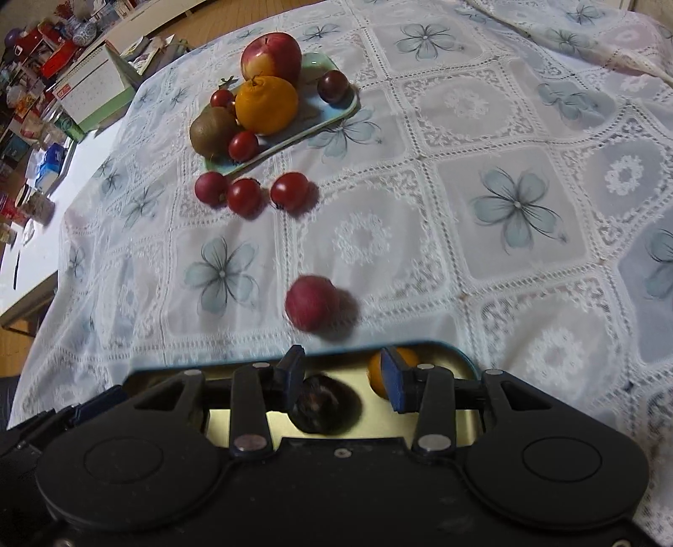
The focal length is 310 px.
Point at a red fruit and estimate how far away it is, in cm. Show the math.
Position in the image: (311, 306)
Opposite edges: (308, 333), (317, 275)
Size in the image = √((317 - 308)² + (333 - 275)²) = 59 px
Actual size ≈ 4.1 cm
Depth = focal length · actual size / size in the image = 310 · 4.1 / 59 = 21.5 cm
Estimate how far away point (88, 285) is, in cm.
39.8
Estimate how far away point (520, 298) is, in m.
0.210
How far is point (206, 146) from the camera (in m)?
0.306
